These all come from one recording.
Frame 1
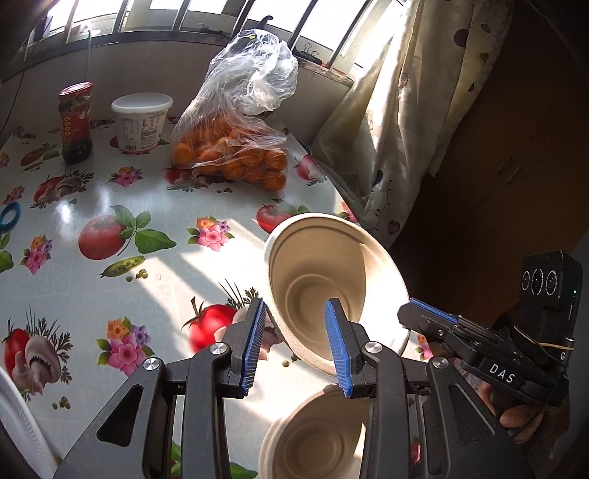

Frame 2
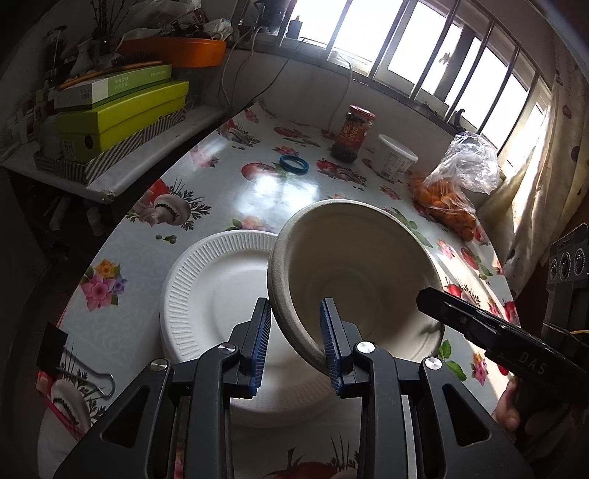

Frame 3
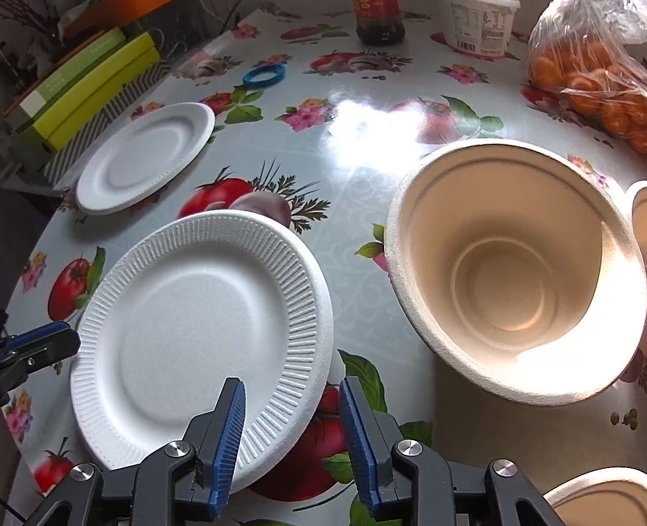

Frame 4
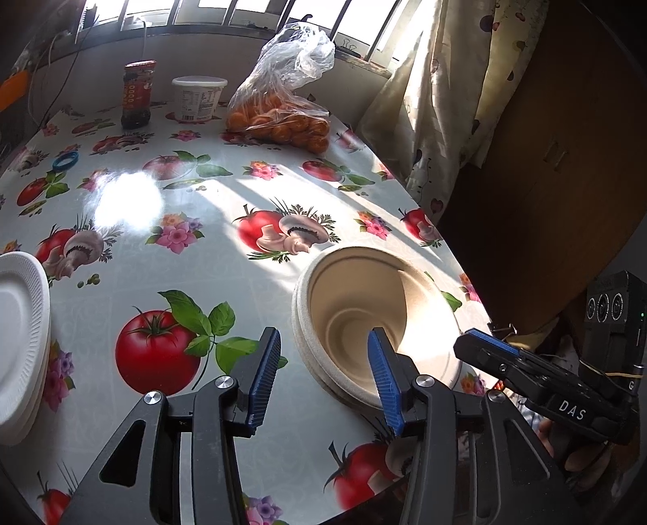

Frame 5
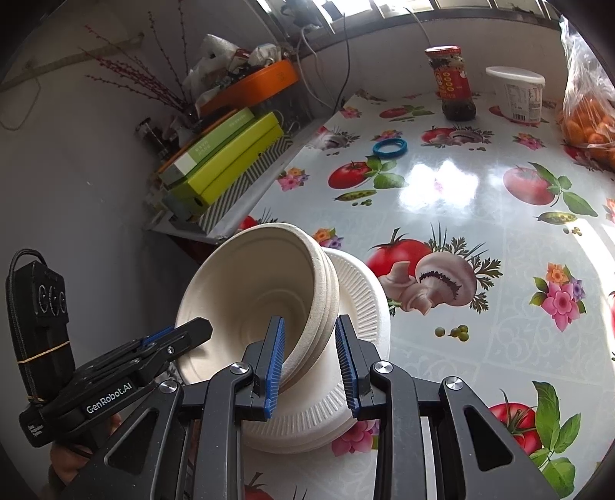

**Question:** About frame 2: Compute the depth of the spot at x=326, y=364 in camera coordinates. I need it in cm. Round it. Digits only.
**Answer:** 9

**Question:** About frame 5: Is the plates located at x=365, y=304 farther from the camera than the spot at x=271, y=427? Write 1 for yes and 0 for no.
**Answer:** 1

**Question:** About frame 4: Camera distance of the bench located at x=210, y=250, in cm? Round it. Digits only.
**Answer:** 22

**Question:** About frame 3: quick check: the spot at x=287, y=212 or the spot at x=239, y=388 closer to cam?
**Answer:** spot at x=239, y=388

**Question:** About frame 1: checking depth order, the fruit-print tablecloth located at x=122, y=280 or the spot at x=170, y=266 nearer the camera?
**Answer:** fruit-print tablecloth located at x=122, y=280

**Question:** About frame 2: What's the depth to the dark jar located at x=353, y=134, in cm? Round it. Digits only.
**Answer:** 45

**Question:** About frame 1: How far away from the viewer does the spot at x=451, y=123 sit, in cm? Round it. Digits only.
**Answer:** 62

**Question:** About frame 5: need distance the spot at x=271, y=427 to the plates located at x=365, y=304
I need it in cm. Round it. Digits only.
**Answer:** 11

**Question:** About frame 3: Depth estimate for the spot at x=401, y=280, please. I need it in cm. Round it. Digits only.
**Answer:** 12

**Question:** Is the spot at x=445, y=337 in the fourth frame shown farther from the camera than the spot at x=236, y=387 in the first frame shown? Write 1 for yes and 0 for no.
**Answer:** 1

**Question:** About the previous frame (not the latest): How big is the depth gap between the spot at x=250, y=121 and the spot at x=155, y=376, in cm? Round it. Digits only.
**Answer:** 24

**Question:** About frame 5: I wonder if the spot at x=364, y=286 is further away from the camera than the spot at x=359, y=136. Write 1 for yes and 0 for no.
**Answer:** 0

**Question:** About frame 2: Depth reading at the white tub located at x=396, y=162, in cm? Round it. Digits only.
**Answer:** 48

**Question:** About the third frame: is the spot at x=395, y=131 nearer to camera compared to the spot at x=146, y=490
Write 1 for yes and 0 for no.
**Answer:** 0

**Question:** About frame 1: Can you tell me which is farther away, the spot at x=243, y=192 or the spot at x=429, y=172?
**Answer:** spot at x=429, y=172

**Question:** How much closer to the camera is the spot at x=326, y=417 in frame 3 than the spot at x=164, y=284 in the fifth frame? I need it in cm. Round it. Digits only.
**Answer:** 82

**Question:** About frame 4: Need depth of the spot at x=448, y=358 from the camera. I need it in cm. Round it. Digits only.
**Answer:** 16

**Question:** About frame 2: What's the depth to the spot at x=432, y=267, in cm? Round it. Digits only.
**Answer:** 16

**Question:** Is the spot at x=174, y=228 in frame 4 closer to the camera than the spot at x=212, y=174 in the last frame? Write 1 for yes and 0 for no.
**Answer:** 1

